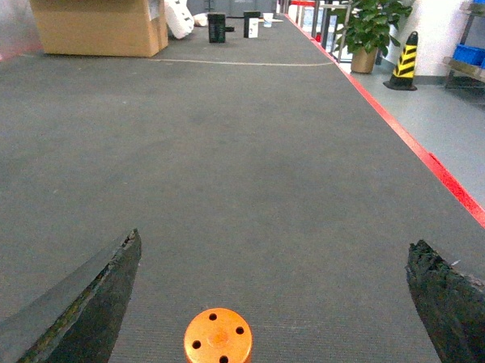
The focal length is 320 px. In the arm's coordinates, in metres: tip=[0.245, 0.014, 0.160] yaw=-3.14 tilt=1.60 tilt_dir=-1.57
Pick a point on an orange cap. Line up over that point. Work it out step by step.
Orange cap: pixel (218, 337)
Where the gripper would land: below the picture
Error right in the picture ≈ -0.016 m
Error up in the picture ≈ 0.061 m
Picture right, in the arm's axes = (cos(yaw), sin(yaw)) = (cos(-3.14), sin(-3.14)) = (-1.000, -0.002)
Picture up, in the arm's axes = (-sin(yaw), cos(yaw)) = (0.002, -1.000)
Move = error right × picture right + error up × picture up = -0.016 × (-1.000, -0.002) + 0.061 × (0.002, -1.000) = (0.016, -0.061) m
New position = tip + move = (0.245, 0.014) + (0.016, -0.061) = (0.261, -0.047) m
Length of the move = √(0.016² + (-0.061)²) = 0.063 m
Lined up already (within 0.02 m)? 0.063 ≥ 0.02, so no
